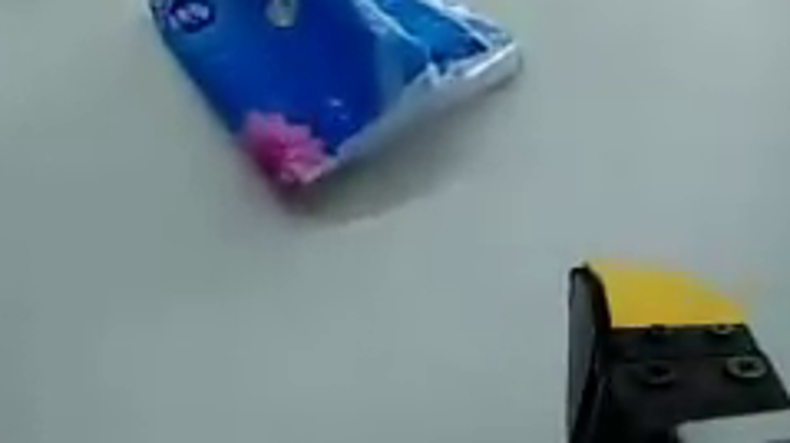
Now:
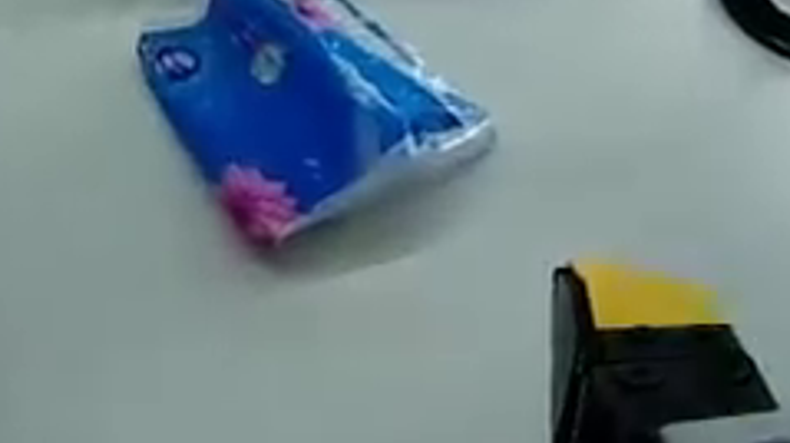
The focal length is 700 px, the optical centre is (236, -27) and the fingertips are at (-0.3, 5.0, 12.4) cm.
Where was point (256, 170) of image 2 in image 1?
[278, 115]
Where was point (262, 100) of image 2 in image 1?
[280, 43]
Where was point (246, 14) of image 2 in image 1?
out of view
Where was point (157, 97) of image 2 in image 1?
[172, 51]
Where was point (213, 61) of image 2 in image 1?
[227, 9]
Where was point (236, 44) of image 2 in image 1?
out of view
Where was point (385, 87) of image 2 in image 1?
[404, 18]
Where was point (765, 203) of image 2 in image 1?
out of view
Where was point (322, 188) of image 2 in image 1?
[347, 128]
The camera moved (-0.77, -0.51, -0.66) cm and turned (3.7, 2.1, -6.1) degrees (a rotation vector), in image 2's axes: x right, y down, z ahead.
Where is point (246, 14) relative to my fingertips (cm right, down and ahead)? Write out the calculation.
Match in image 1: out of view, so can't triangulate
Depth by eye ≈ 30.0 cm
Right of the camera = (x - centre x) · depth / focal length = (246 - 236) · 30.0 / 700 = 0.4 cm
Down from the camera = (y - centre y) · depth / focal length = (14 - (-27)) · 30.0 / 700 = 1.8 cm
Offset = (right, down, depth) - fingertips = (0.4, 1.8, 30.0) - (-0.3, 5.0, 12.4) = (0.7, -3.2, 17.6) cm
If I closed now, would that point be between the fingertips? no
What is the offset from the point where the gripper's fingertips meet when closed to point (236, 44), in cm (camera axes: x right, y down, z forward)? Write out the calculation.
Match in image 1: out of view, so can't triangulate
Depth by eye ≈ 30.4 cm
Right of the camera = (x - centre x) · depth / focal length = (236 - 236) · 30.4 / 700 = 0.0 cm
Down from the camera = (y - centre y) · depth / focal length = (44 - (-27)) · 30.4 / 700 = 3.1 cm
Offset = (right, down, depth) - fingertips = (0.0, 3.1, 30.4) - (-0.3, 5.0, 12.4) = (0.3, -1.9, 18.0) cm
If I closed now, would that point be between the fingertips? no
